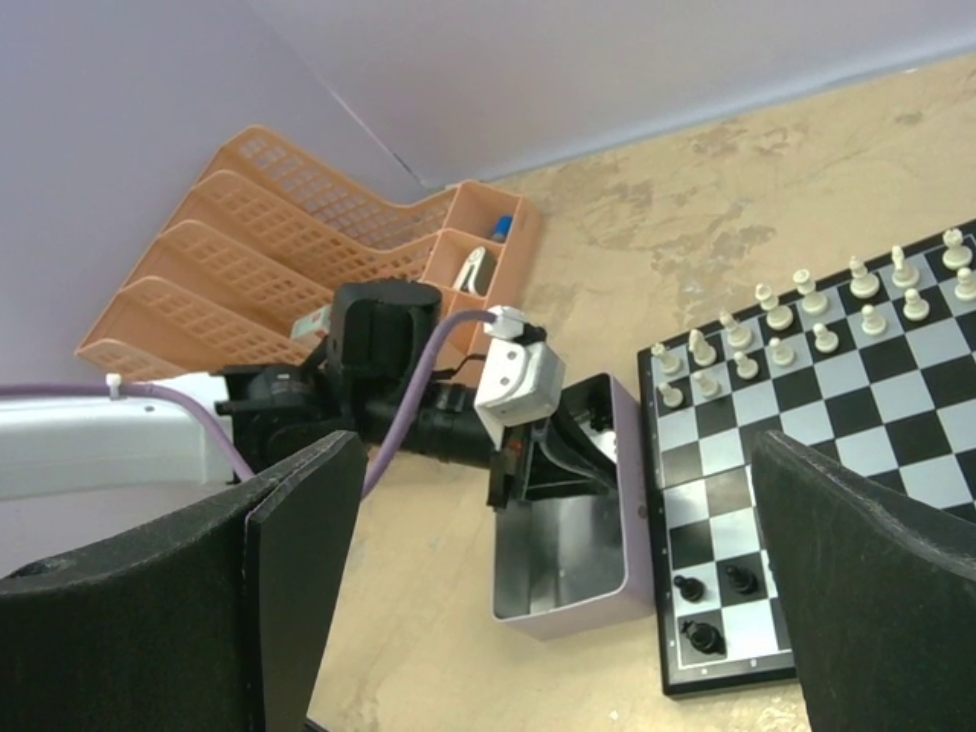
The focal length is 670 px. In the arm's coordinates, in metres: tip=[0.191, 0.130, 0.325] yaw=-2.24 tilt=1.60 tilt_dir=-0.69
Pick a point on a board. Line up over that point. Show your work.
Board: pixel (947, 404)
Going straight down, the gripper lands at: (890, 727)
Gap right in the picture ≈ 0.090 m
Gap up in the picture ≈ 0.168 m
Picture right, in the arm's axes = (cos(yaw), sin(yaw)) = (cos(-2.24), sin(-2.24)) = (-0.620, -0.784)
Picture up, in the arm's axes = (-sin(yaw), cos(yaw)) = (0.784, -0.620)
Move = gap right · picture right + gap up · picture up = 0.090 · (-0.620, -0.784) + 0.168 · (0.784, -0.620) = (0.076, -0.175) m
Target = tip + move = (0.191, 0.130) + (0.076, -0.175) = (0.267, -0.045) m
Length of the move = √(0.076² + (-0.175)²) = 0.191 m
Lined up to begin with (within 0.02 m)? 0.191 ≥ 0.02, so no
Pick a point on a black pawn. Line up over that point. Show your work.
Black pawn: pixel (691, 587)
Going straight down, the gripper lands at: (890, 727)
Gap right in the picture ≈ -0.092 m
Gap up in the picture ≈ 0.092 m
Picture right, in the arm's axes = (cos(yaw), sin(yaw)) = (cos(-2.24), sin(-2.24)) = (-0.620, -0.784)
Picture up, in the arm's axes = (-sin(yaw), cos(yaw)) = (0.784, -0.620)
Move = gap right · picture right + gap up · picture up = -0.092 · (-0.620, -0.784) + 0.092 · (0.784, -0.620) = (0.129, 0.015) m
Target = tip + move = (0.191, 0.130) + (0.129, 0.015) = (0.320, 0.145) m
Length of the move = √(0.129² + 0.015²) = 0.130 m
Lined up to begin with (within 0.02 m)? 0.130 ≥ 0.02, so no
